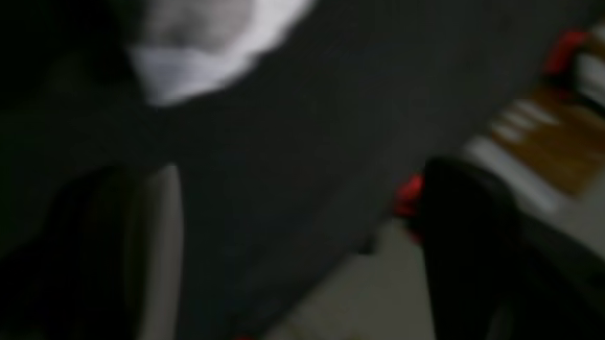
Can you tell me which is farther away, the spot at pixel (398, 173) or the matte black tabletop at (353, 93)?
The spot at pixel (398, 173)
I'm trying to tell which is farther from the camera, the spot at pixel (594, 139) or the spot at pixel (501, 48).
The spot at pixel (594, 139)
Given the spot at pixel (306, 334) and the spot at pixel (271, 116), return the one closer to the camera.
The spot at pixel (271, 116)
What's the as-the-crow-flies distance from the matte black tabletop at (353, 93) to the spot at pixel (288, 268)? Roughly is fine.
19 cm
How far is the spot at pixel (288, 268) from where the picture was taken? Roughly is fine.
46 cm
Say the depth of the spot at pixel (324, 51). Roughly is fine.
27 cm
